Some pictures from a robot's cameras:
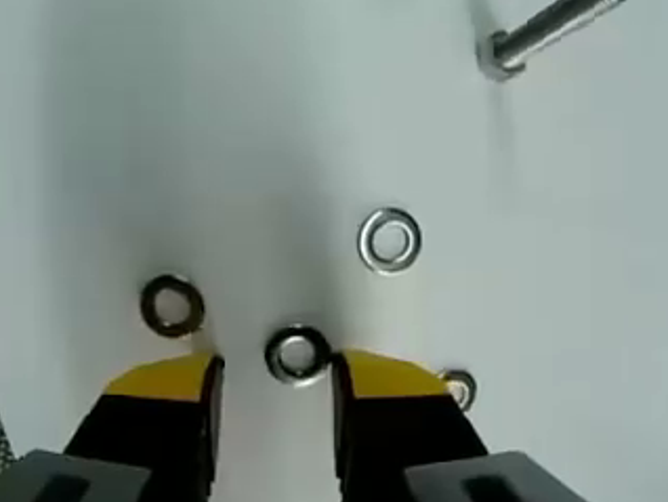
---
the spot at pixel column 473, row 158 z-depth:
137 mm
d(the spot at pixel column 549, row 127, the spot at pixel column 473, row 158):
34 mm
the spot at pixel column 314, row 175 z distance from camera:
129 mm
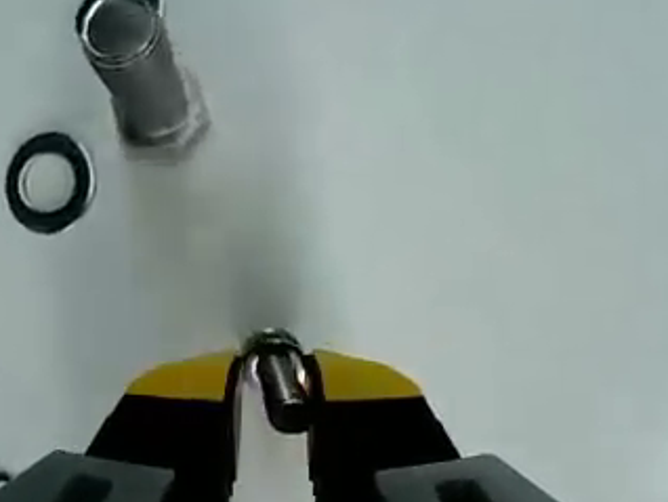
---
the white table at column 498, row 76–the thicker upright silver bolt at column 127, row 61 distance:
151 mm
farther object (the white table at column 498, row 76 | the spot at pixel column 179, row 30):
The white table at column 498, row 76
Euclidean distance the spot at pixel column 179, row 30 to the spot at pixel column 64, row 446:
164 mm
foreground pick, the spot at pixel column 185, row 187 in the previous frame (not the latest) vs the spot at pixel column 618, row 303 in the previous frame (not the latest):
The spot at pixel column 185, row 187 in the previous frame (not the latest)
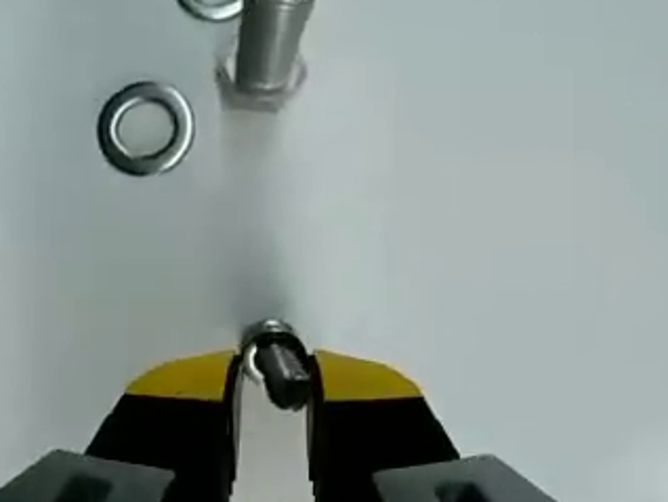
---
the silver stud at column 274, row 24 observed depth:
106 mm
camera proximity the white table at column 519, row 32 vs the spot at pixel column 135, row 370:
The spot at pixel column 135, row 370
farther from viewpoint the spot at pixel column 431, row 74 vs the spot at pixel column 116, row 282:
The spot at pixel column 431, row 74
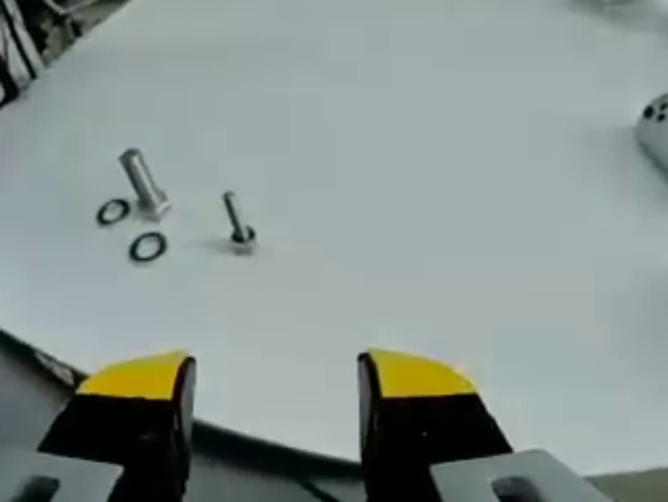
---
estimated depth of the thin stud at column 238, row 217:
338 mm
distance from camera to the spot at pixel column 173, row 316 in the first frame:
127 mm
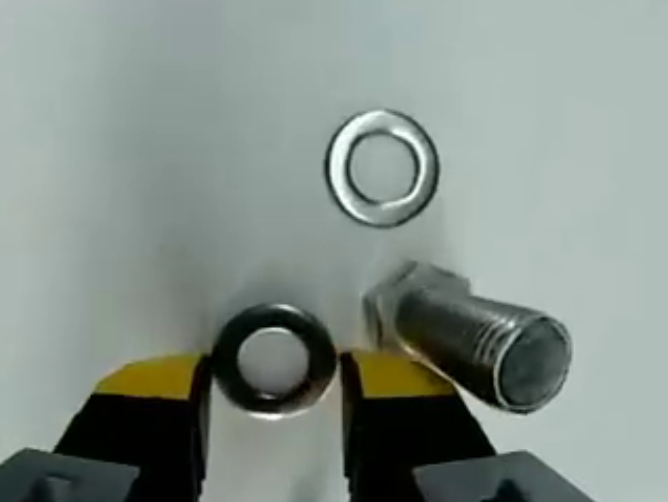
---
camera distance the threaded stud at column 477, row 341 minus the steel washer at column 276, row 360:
-54 mm
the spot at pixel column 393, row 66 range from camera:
138 mm
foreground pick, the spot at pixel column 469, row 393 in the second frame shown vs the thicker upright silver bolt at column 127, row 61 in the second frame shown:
The thicker upright silver bolt at column 127, row 61 in the second frame shown
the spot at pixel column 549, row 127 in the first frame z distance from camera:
140 mm
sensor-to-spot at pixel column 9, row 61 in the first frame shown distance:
109 mm
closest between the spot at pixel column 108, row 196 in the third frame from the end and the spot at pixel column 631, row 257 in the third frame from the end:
The spot at pixel column 108, row 196 in the third frame from the end
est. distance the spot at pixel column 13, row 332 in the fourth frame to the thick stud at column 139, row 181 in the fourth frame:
181 mm
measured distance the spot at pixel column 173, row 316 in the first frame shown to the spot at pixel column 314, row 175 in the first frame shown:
60 mm
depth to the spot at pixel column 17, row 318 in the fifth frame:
122 mm
